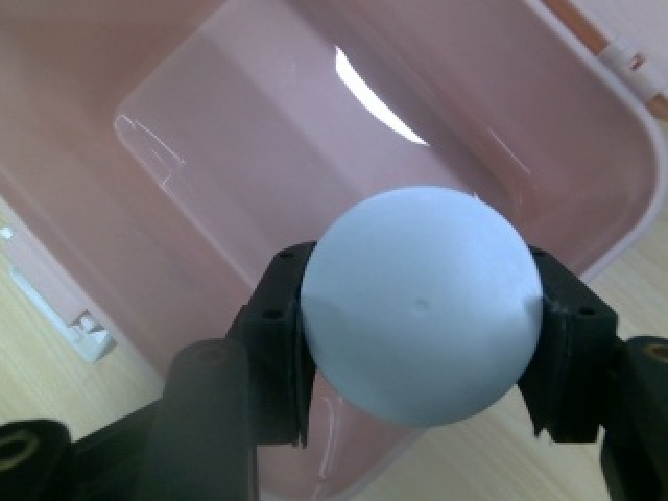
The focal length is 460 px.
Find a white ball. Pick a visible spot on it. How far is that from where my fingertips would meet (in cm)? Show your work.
Where the fingertips would meet: pixel (402, 276), depth ≈ 11.2 cm
White ball: pixel (420, 293), depth ≈ 8.0 cm
Ahead = object depth - fingertip depth = 8.0 - 11.2 = -3.2 cm
Right of the fingertips ≈ 0.1 cm
Down from the fingertips ≈ 0.1 cm
Total distance = √(ahead² + right² + down²) = √((-3.2)² + 0.1² + 0.1²) = 3.2 cm
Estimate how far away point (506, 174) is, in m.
0.25
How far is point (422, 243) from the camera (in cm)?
8.1
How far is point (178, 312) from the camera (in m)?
0.18
